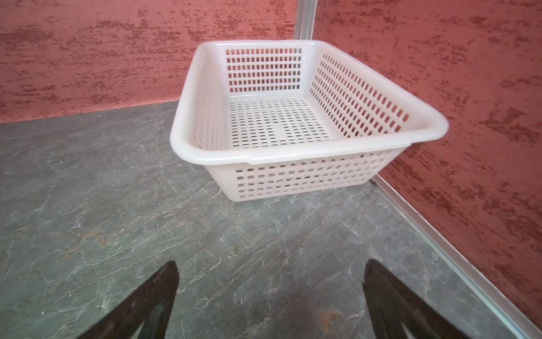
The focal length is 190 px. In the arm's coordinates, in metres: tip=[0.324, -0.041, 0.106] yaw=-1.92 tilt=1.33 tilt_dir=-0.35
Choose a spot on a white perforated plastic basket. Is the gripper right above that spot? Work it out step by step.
White perforated plastic basket: pixel (293, 154)
Where the gripper would land: (266, 325)
Error right in the image ≈ 0.021 m
Error up in the image ≈ 0.076 m
Image right, in the arm's axes = (cos(yaw), sin(yaw)) = (cos(-1.92), sin(-1.92)) = (-0.342, -0.940)
Image up, in the arm's axes = (-sin(yaw), cos(yaw)) = (0.940, -0.342)
Move = error right × image right + error up × image up = 0.021 × (-0.342, -0.940) + 0.076 × (0.940, -0.342) = (0.064, -0.046) m
Target = tip + move = (0.324, -0.041) + (0.064, -0.046) = (0.388, -0.087) m
Distance to move = √(0.064² + (-0.046)²) = 0.079 m
Lined up (within 0.02 m)? 0.079 ≥ 0.02, so no
